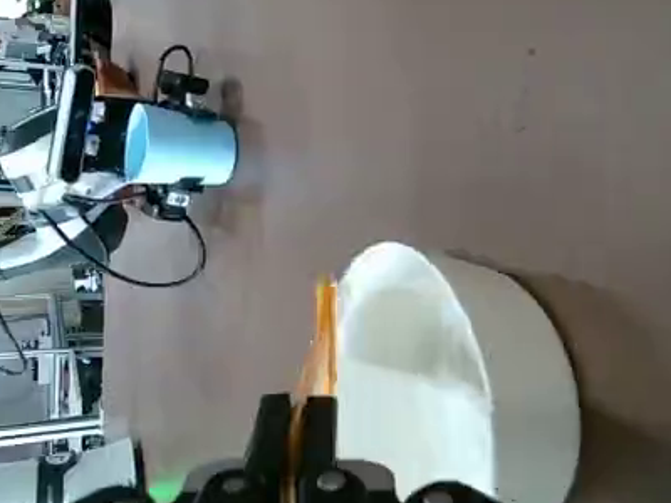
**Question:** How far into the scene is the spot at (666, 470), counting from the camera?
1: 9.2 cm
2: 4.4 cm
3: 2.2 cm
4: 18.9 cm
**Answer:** 4

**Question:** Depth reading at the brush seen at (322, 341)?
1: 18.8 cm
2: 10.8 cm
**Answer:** 1

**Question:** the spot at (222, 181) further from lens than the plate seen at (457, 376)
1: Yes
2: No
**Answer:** 1

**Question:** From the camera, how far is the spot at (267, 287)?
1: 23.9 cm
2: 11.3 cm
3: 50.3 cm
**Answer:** 3

